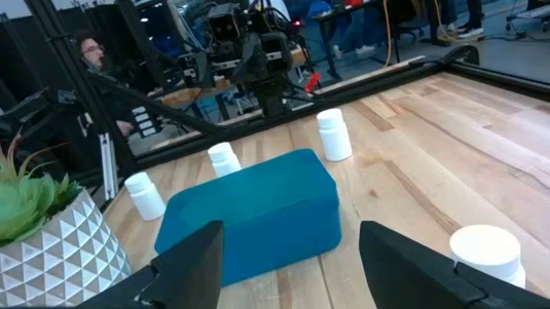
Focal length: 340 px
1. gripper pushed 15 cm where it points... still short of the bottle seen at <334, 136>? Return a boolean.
true
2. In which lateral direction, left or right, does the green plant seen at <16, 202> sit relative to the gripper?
left
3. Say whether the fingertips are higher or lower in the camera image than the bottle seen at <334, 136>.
lower
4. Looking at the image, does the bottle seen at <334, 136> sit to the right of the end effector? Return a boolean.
true
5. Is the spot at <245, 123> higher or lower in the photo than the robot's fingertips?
higher
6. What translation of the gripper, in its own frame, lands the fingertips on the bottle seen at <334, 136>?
85 mm to the right; 54 mm down; 382 mm forward
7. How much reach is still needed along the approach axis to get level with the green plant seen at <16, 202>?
176 mm
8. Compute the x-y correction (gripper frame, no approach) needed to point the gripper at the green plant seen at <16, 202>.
237 mm to the left; 67 mm down
